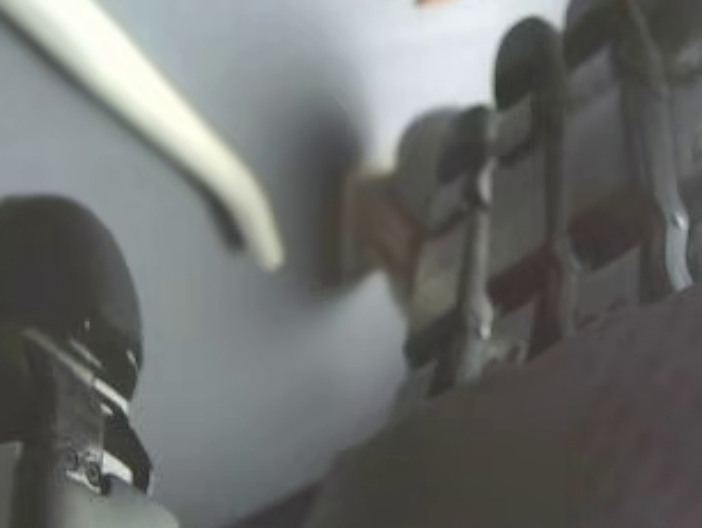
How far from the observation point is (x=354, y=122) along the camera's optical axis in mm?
416

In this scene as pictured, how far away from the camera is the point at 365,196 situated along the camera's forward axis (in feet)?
1.521

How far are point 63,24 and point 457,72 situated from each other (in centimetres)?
20.9

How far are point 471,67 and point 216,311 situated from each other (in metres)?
0.222

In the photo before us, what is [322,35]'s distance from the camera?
13.98 inches

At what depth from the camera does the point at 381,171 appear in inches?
18.17

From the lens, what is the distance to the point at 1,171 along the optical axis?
0.340 meters

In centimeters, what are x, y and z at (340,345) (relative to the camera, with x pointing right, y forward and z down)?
(-0.7, 63.1, 6.7)

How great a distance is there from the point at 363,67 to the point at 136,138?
0.372ft

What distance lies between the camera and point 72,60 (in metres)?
0.308

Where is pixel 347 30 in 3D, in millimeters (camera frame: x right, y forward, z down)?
(-2, 359, -111)

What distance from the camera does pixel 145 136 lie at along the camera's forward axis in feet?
1.180

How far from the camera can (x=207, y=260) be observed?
456 mm

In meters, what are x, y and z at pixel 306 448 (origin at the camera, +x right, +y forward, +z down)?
(-0.042, 0.777, 0.183)

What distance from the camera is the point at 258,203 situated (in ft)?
1.405
